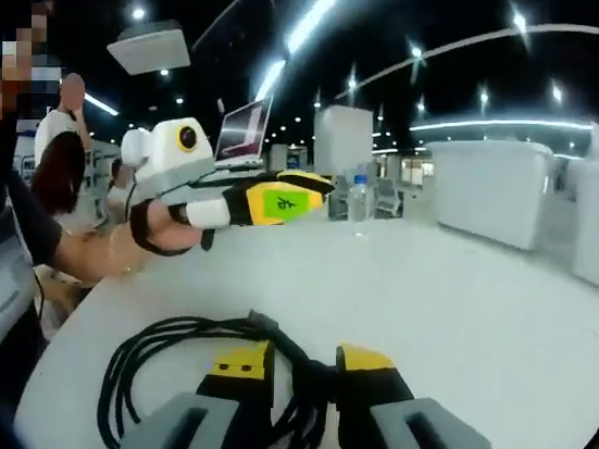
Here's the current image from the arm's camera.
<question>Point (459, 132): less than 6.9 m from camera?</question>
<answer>yes</answer>
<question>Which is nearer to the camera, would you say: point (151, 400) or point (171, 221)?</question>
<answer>The closer one is point (151, 400).</answer>
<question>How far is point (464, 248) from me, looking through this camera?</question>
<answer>Its depth is about 0.424 m.</answer>
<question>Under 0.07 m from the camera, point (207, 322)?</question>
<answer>no</answer>
